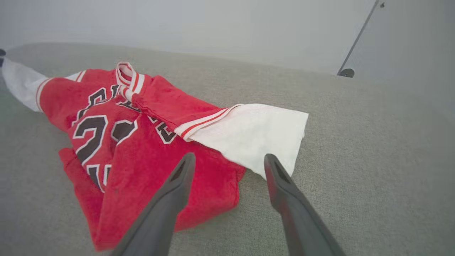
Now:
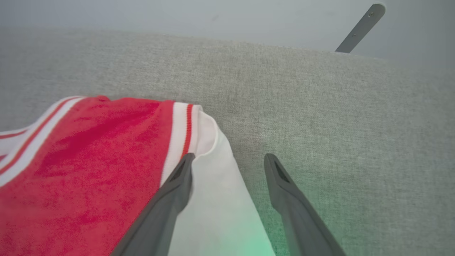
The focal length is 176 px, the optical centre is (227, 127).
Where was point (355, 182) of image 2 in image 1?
[344, 98]
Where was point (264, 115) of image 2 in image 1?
[301, 76]
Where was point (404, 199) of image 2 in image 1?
[370, 107]
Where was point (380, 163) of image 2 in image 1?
[356, 95]
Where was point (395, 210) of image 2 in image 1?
[366, 109]
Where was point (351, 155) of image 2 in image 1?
[341, 91]
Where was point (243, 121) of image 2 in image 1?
[292, 76]
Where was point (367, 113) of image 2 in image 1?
[348, 81]
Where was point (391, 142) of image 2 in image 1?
[361, 90]
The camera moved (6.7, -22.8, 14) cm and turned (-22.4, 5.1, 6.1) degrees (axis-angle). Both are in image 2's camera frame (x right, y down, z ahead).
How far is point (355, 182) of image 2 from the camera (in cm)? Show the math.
In image 1: (344, 98)
Lens distortion: small
Corrected for the turn = (344, 98) rotated by (22.4, -5.1, -6.1) degrees = (332, 9)
Parallax in y = 9 − 182 = -173 px
Pixels from centre = 9 − 127 = -118 px
Depth = (focal length × move down − pixels from centre × move ahead) / parallax = (176 × (-22.8) − (-118) × 14) / (-173) = (-4012.8 − (-1652)) / (-173) = -2360.8 / (-173) = 13.6 cm
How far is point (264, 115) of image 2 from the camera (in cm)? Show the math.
In image 1: (301, 76)
Lens distortion: small
Corrected for the turn = (301, 76) rotated by (22.4, -5.1, -6.1) degrees = (287, -19)
Parallax in y = -19 − 115 = -134 px
Pixels from centre = -19 − 127 = -146 px
Depth = (focal length × move down − pixels from centre × move ahead) / parallax = (176 × (-22.8) − (-146) × 14) / (-134) = (-4012.8 − (-2044)) / (-134) = -1968.8 / (-134) = 14.7 cm
